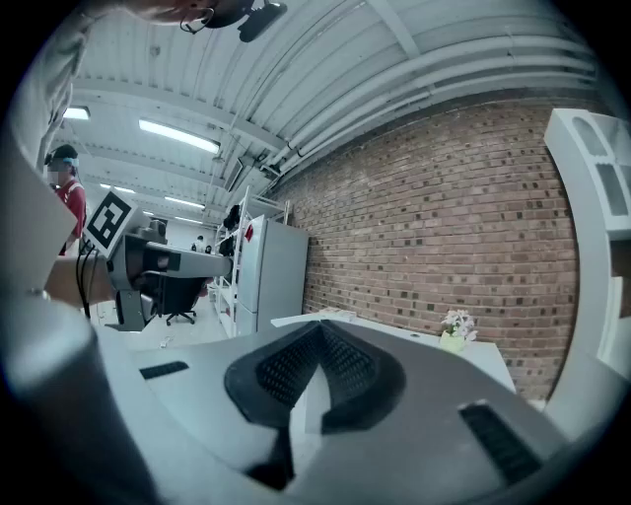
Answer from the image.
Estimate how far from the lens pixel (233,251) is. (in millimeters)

1661 millimeters

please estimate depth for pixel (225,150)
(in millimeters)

2140 millimeters

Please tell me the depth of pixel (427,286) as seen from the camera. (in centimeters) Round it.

80 centimeters

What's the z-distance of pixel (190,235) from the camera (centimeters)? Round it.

372 centimeters

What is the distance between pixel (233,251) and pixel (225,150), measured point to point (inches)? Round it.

79 inches

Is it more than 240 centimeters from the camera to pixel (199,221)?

yep

